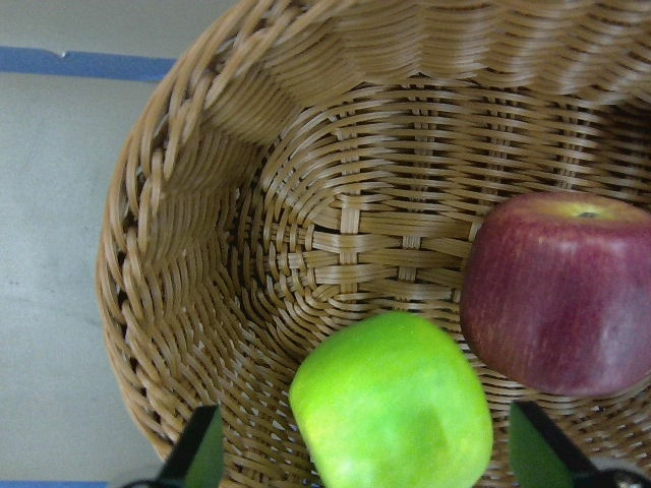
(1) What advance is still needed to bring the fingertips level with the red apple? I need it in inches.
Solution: Around 0.4 inches forward.
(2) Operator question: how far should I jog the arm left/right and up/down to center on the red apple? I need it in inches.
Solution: Shift it 2.7 inches right and 1.4 inches up.
